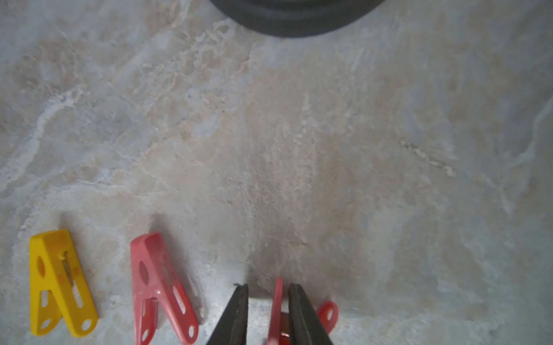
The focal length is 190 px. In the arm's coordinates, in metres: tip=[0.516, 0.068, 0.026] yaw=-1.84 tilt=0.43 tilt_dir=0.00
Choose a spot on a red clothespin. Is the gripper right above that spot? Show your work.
Red clothespin: pixel (278, 298)
Spot straight below the gripper: (269, 293)
Gap right in the image ≈ 0.005 m
Gap up in the image ≈ -0.001 m
Image right, in the arm's axes = (cos(yaw), sin(yaw)) = (cos(-1.84), sin(-1.84)) = (-0.266, -0.964)
Image up, in the arm's axes = (-sin(yaw), cos(yaw)) = (0.964, -0.266)
Move = gap right × image right + gap up × image up = 0.005 × (-0.266, -0.964) + (-0.001) × (0.964, -0.266) = (-0.002, -0.005) m
Target = tip + move = (0.516, 0.068) + (-0.002, -0.005) = (0.514, 0.063) m
Distance to move = √((-0.002)² + (-0.005)²) = 0.005 m
Lined up (within 0.02 m)? 0.005 < 0.02, so yes
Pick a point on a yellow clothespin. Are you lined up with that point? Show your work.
Yellow clothespin: pixel (60, 284)
Spot straight below the gripper: (269, 293)
Gap right in the image ≈ -0.111 m
Gap up in the image ≈ -0.001 m
Image right, in the arm's axes = (cos(yaw), sin(yaw)) = (cos(-1.84), sin(-1.84)) = (-0.266, -0.964)
Image up, in the arm's axes = (-sin(yaw), cos(yaw)) = (0.964, -0.266)
Move = gap right × image right + gap up × image up = -0.111 × (-0.266, -0.964) + (-0.001) × (0.964, -0.266) = (0.029, 0.107) m
Target = tip + move = (0.516, 0.068) + (0.029, 0.107) = (0.545, 0.175) m
Distance to move = √(0.029² + 0.107²) = 0.111 m
Lined up (within 0.02 m)? 0.111 ≥ 0.02, so no
